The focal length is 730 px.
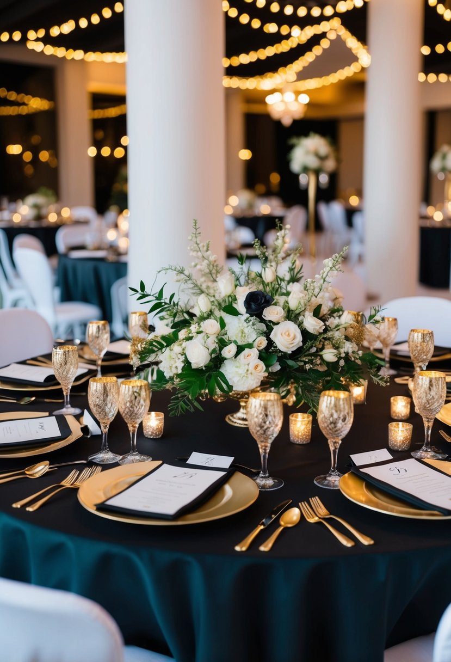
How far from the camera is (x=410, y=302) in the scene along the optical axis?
11.7ft

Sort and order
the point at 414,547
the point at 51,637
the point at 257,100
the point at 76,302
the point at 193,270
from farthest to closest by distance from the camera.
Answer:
the point at 257,100 > the point at 76,302 > the point at 193,270 > the point at 414,547 > the point at 51,637

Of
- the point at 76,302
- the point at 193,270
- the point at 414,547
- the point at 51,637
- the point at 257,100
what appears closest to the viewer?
the point at 51,637

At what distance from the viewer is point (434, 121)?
53.9 feet

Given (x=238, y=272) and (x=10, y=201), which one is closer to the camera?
(x=238, y=272)

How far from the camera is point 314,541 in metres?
1.41

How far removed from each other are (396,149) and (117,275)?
2397 mm

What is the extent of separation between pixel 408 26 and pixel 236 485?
16.5 feet

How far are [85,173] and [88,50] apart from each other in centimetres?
207

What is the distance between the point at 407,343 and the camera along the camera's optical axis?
120 inches

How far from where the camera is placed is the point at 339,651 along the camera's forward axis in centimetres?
142

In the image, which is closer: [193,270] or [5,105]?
[193,270]

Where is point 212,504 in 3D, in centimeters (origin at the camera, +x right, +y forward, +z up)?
(-3, 152, -36)

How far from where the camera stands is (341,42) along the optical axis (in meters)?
13.8

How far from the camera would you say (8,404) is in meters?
2.33

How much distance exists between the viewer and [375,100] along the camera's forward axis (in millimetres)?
5754

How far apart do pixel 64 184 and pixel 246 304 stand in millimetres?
11708

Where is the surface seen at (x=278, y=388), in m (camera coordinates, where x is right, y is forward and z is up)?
(0.14, 1.90, -0.15)

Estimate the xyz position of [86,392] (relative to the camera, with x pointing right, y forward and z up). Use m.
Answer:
(-0.47, 2.47, -0.21)

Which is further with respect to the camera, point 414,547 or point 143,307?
point 143,307

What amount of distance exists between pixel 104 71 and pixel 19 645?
13.9m

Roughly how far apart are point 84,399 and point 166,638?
1.08 meters

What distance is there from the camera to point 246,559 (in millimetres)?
1351
